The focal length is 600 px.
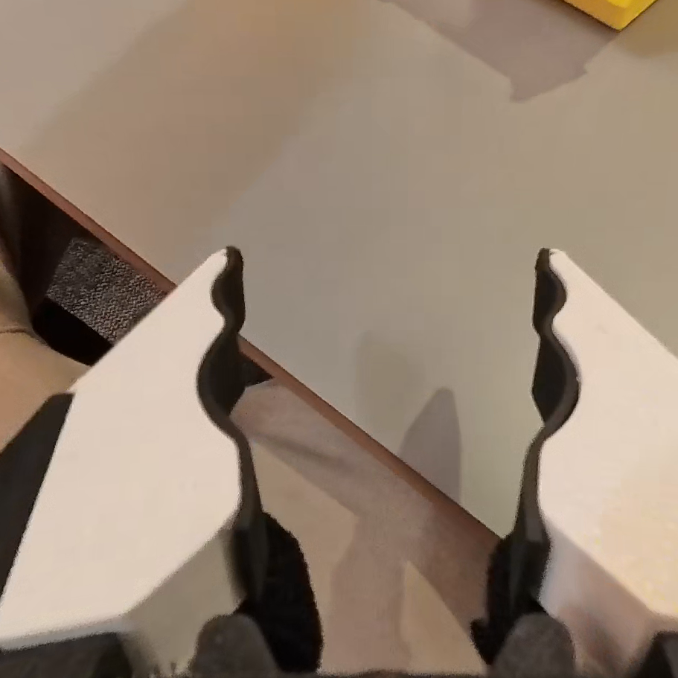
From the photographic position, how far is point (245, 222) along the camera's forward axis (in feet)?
0.774

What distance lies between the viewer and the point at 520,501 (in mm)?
75

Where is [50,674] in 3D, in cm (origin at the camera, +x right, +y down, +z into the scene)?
(-2.7, 3.2, 6.1)

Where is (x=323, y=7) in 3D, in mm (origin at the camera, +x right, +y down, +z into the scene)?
(-6, -158, 280)

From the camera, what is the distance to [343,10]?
27.8 cm

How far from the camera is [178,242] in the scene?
236mm

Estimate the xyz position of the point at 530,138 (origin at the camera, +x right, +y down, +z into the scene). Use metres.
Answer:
(0.080, -0.083, 0.238)

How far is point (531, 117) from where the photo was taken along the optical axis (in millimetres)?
241

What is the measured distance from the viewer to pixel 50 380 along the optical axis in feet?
0.900

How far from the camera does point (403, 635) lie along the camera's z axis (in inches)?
8.25

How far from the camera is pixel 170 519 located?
0.075 m

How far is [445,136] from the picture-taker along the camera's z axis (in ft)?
0.795
